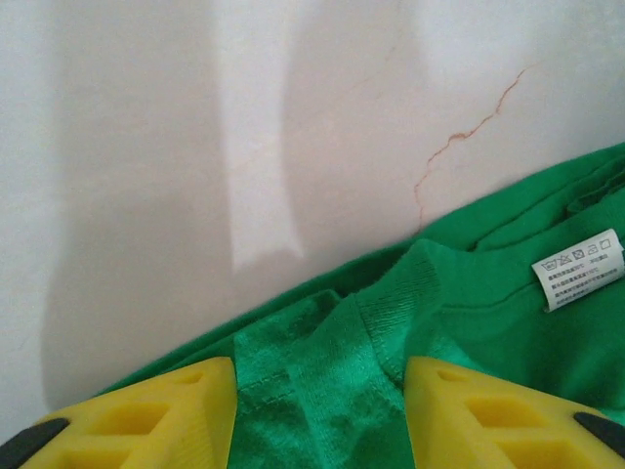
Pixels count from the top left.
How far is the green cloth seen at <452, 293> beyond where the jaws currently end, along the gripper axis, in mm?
30 mm
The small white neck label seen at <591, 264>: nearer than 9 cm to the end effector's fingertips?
no
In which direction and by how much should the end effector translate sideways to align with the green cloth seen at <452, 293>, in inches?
right 1.6 in
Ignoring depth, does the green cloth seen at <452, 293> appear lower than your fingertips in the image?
no
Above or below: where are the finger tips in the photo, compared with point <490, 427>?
above
